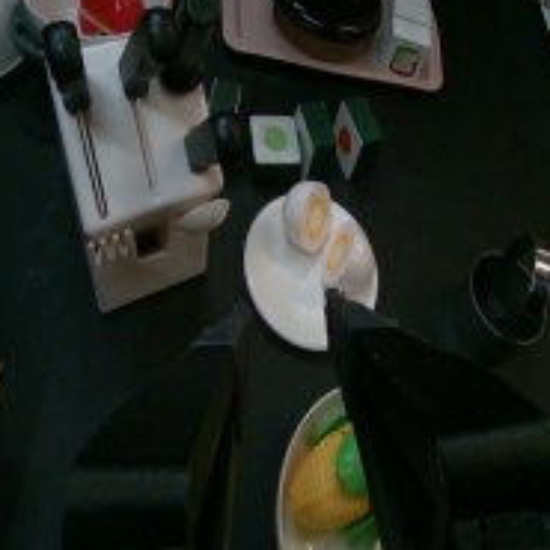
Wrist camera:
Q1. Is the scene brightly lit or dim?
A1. The scene is dim, with dark shadows across much of it.

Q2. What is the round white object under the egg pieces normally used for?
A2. It is a plate, normally used for serving or holding food.

Q3. Work out how far the spot at pixel (x=147, y=141) is from the camera's viewpoint. Measure in metres.
A3. 0.221 meters

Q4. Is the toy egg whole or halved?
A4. Halved

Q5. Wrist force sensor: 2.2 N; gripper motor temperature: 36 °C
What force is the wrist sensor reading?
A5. The wrist force sensor reads 2.2 N.

